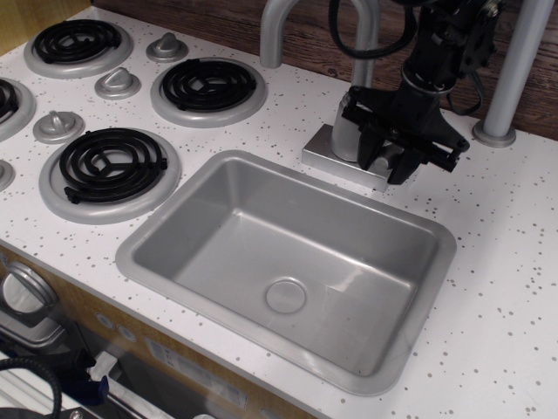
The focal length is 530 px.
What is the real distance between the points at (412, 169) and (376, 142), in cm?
3.7
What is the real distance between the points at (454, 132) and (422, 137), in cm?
2.5
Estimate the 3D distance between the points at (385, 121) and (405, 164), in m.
0.04
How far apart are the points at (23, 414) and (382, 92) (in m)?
0.33
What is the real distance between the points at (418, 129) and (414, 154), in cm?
2.2
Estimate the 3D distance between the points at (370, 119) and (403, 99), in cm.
4.1
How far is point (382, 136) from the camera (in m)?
0.43
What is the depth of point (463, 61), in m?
0.35
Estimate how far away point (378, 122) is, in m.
0.43
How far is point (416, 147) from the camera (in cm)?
41.9
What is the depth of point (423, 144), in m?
0.42
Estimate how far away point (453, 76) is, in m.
0.38
